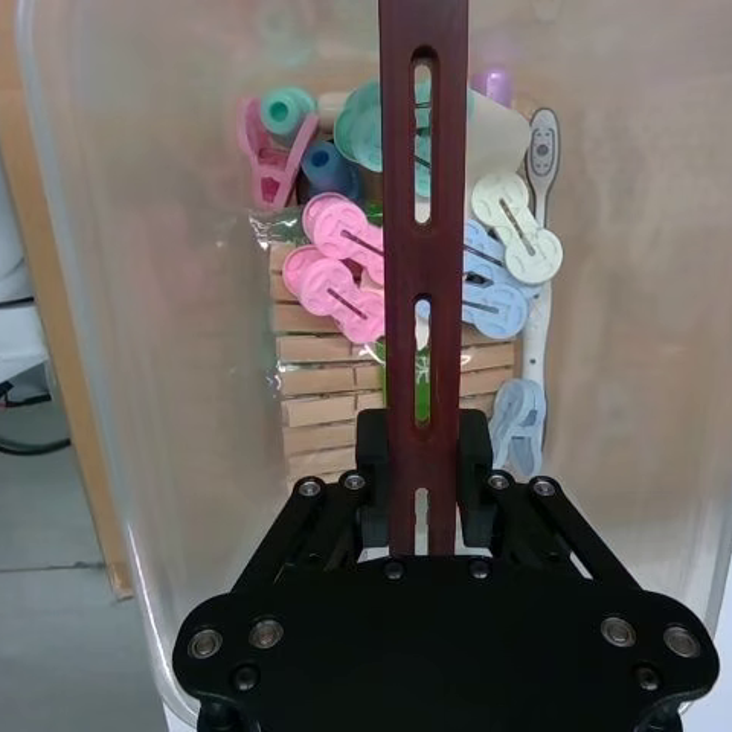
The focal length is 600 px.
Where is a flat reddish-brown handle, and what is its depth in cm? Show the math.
Pixel: (424, 231)
Opposite edges: (385, 277), (461, 277)
Span in pixels = 461 − 385 = 76 px
Physical span ≈ 1.9 cm
Depth = focal length × physical span / span in pixels = 600 × 1.9 / 76 = 15.0 cm
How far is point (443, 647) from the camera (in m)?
0.106
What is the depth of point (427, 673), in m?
0.101
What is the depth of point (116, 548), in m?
0.384
